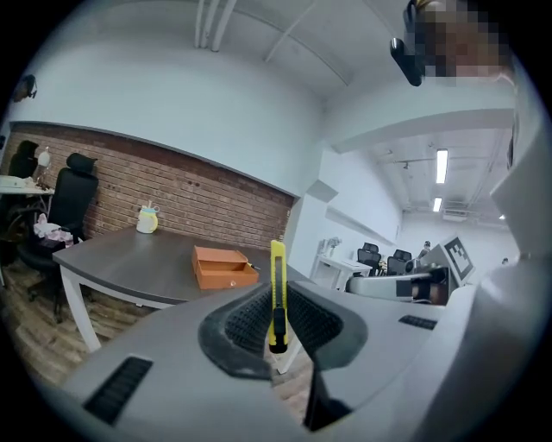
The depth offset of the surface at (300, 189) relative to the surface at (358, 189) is -0.70 metres.
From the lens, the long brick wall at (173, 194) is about 0.96 metres away.
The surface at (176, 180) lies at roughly 0.96 metres from the camera.
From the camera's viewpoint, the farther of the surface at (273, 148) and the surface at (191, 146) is the surface at (273, 148).
